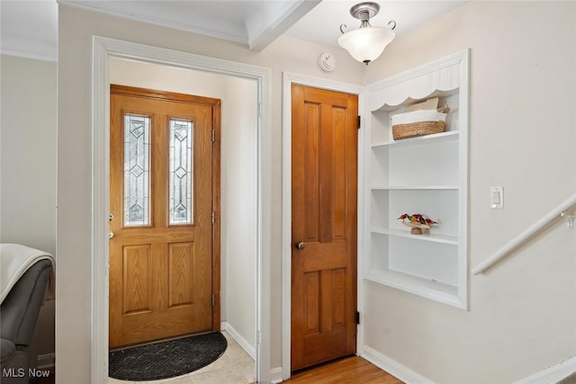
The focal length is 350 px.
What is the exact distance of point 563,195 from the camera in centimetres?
168

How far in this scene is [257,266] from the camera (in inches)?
96.3

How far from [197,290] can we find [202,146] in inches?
52.1

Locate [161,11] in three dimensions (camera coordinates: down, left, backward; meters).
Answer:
(-1.06, 0.74, -2.07)

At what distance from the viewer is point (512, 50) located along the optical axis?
189 centimetres

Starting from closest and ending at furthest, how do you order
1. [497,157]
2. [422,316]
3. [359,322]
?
[497,157] → [422,316] → [359,322]

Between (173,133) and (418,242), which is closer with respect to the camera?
(418,242)

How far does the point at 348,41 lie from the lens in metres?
2.06

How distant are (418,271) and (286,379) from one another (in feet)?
4.03

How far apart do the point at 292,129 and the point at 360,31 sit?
2.64 feet

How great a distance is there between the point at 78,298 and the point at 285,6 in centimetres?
193

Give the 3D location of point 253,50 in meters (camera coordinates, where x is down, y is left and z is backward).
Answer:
(-0.95, 0.23, -2.38)

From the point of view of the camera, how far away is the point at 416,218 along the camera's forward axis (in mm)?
2469

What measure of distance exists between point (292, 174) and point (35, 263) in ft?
5.50

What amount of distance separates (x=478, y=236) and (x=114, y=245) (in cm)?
268

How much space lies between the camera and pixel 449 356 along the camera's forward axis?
219cm

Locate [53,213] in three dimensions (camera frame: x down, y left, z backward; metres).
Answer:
(0.17, 1.80, -2.71)

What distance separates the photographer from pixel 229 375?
8.32 ft

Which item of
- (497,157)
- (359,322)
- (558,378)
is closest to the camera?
(558,378)

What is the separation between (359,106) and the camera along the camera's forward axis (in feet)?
9.27

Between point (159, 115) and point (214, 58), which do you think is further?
point (159, 115)

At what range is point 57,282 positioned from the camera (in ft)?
6.11

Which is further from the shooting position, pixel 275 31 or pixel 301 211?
pixel 301 211
